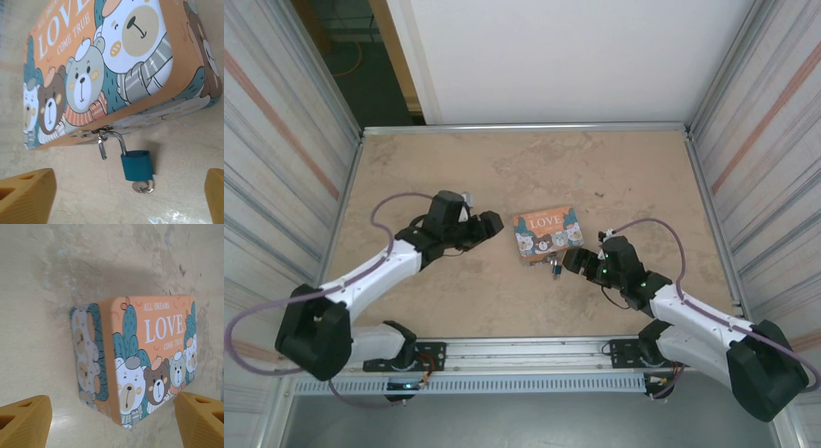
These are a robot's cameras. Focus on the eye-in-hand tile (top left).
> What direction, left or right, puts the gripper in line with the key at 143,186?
Right, I think.
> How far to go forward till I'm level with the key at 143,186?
5.1 cm forward.
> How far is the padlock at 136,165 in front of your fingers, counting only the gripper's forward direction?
Approx. 4.5 cm.
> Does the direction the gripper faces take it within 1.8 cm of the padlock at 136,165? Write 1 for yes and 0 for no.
0
